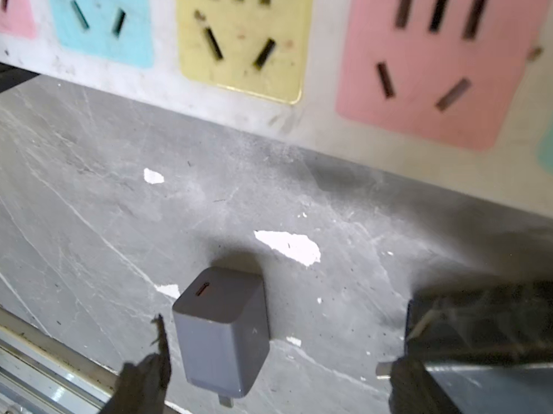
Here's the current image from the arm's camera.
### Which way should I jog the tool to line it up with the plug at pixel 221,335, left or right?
left

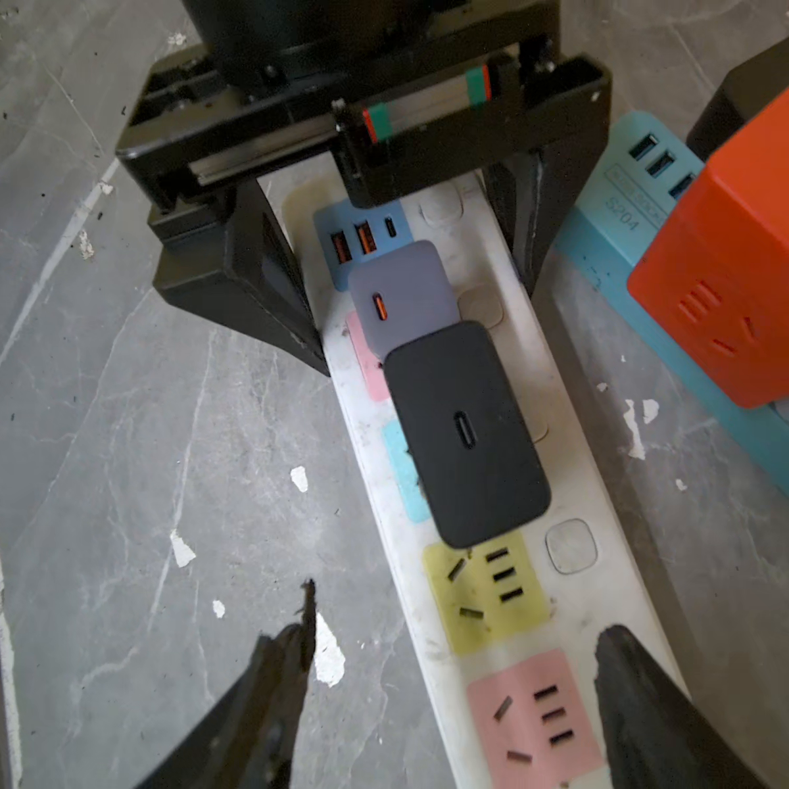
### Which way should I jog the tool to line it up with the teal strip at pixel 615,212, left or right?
right

